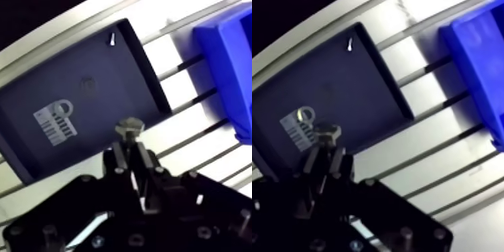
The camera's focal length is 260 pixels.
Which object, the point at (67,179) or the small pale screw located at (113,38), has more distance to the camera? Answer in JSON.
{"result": "point at (67,179)"}
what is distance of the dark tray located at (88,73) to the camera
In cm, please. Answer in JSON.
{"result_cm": 29.4}
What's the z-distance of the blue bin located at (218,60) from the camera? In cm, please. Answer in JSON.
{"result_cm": 27.4}
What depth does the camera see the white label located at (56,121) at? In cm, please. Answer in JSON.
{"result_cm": 30.9}
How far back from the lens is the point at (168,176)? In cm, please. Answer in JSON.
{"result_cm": 13.7}
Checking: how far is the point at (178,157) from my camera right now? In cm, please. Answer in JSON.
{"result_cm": 36.3}
